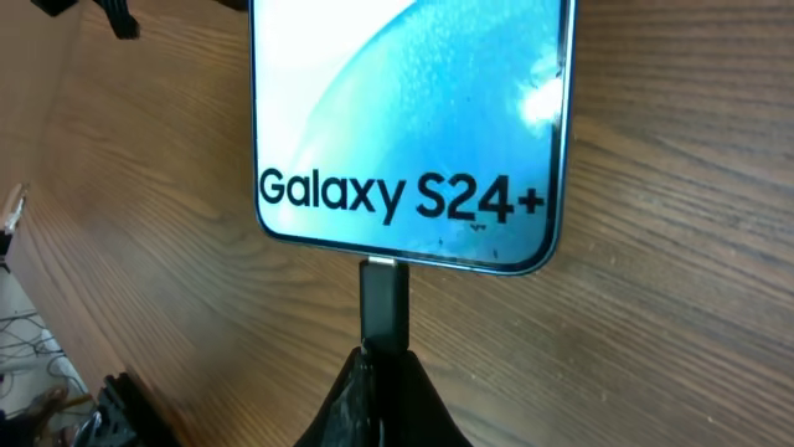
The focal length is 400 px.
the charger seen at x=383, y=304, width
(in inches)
Roughly 0.4 inches.
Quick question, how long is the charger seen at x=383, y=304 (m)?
Roughly 0.020 meters.
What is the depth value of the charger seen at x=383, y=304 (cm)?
Roughly 8.6 centimeters.
